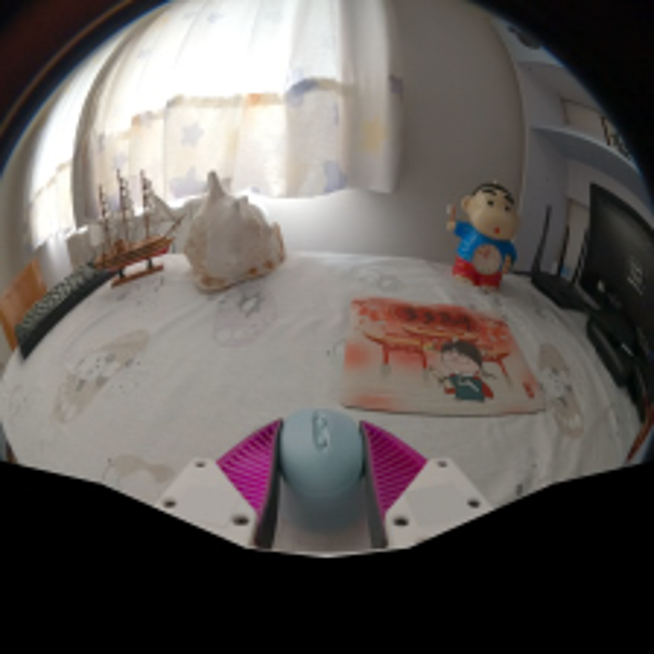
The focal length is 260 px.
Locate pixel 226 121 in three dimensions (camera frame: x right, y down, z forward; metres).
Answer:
(-0.286, -0.580, 0.496)

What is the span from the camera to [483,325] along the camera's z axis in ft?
1.123

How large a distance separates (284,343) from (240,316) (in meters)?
0.081

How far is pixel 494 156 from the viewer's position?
1.702 ft

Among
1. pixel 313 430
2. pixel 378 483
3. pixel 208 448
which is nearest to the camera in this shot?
pixel 378 483

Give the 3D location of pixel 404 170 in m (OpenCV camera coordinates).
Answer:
(0.219, -0.441, 0.605)

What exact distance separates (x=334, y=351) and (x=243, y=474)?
203mm

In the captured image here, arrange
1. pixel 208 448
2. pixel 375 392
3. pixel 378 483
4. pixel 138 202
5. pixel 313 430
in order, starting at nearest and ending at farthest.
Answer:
pixel 378 483 < pixel 313 430 < pixel 208 448 < pixel 375 392 < pixel 138 202

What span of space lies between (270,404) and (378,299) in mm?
236

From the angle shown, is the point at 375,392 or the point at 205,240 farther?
the point at 205,240

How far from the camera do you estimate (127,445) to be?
0.156 m

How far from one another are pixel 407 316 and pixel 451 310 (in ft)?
0.282

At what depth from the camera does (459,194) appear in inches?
24.40

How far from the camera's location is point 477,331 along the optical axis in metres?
0.329

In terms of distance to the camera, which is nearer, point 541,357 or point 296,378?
point 296,378

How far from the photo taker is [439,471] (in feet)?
0.287

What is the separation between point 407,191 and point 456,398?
624 mm

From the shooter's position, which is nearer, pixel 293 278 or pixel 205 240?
pixel 205 240

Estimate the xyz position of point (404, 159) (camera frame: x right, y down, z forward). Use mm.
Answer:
(217, -471, 584)

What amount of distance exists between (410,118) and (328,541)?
0.853m

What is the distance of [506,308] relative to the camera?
0.394 m

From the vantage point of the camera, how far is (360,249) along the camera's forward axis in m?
0.760

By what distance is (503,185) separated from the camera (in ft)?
1.870
